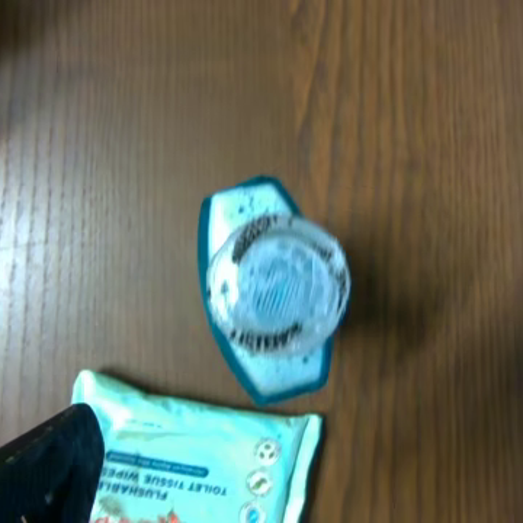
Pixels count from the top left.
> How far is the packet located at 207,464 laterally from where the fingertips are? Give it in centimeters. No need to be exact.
6 cm left
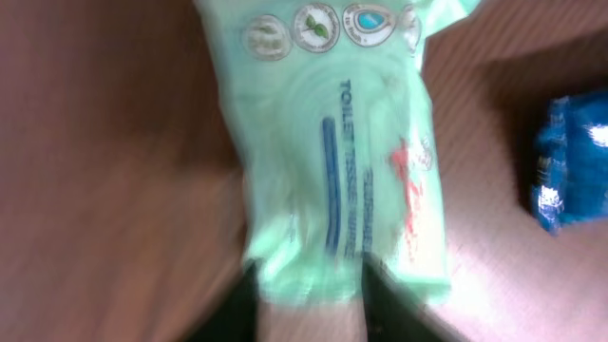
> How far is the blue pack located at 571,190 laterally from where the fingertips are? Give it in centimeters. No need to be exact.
11 cm right
